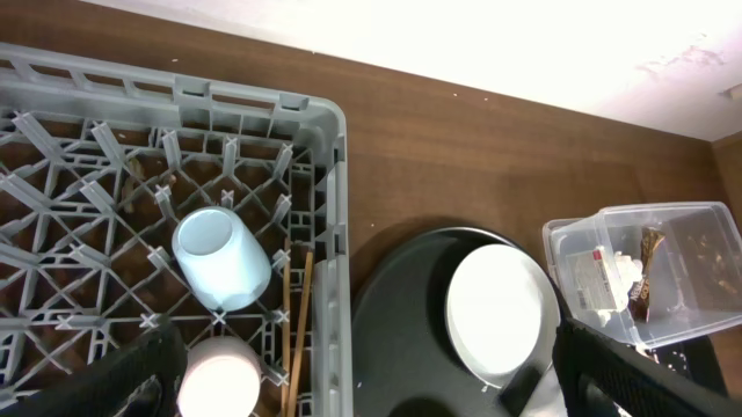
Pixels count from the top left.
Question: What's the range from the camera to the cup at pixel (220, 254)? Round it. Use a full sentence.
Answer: In camera coordinates, the cup at pixel (220, 254) has a depth of 0.30 m.

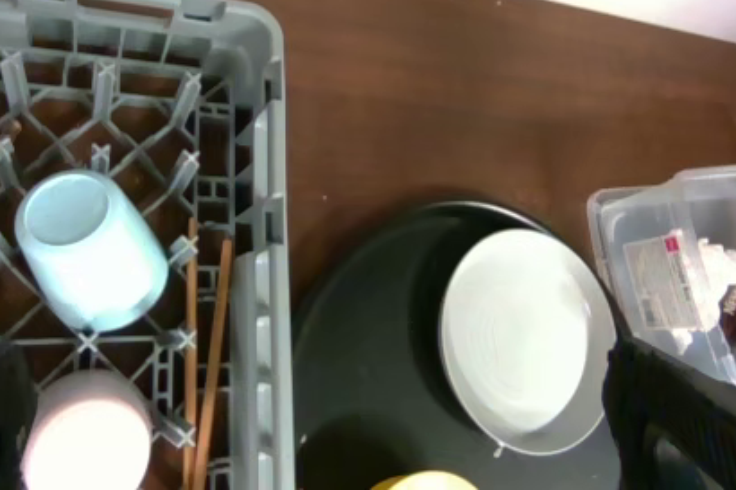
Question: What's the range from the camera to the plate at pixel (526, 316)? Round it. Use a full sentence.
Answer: In camera coordinates, the plate at pixel (526, 316) has a depth of 0.52 m.

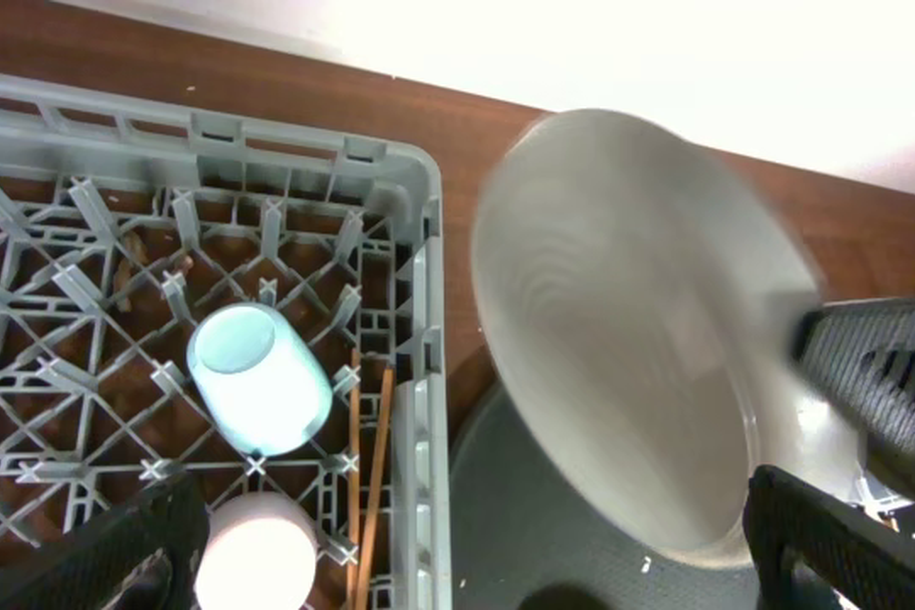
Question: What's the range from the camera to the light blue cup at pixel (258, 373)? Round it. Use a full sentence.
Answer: In camera coordinates, the light blue cup at pixel (258, 373) has a depth of 0.30 m.

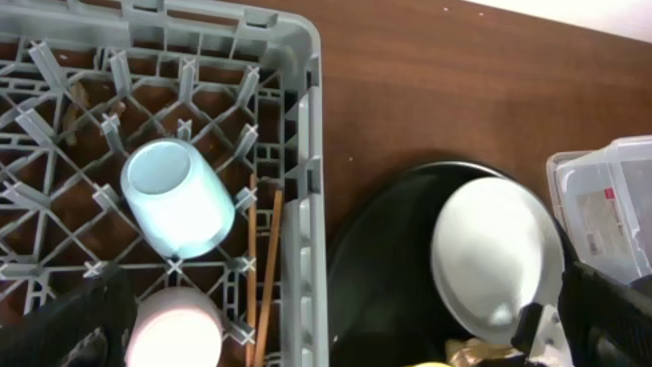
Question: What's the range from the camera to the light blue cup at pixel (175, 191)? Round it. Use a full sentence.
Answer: In camera coordinates, the light blue cup at pixel (175, 191) has a depth of 0.30 m.

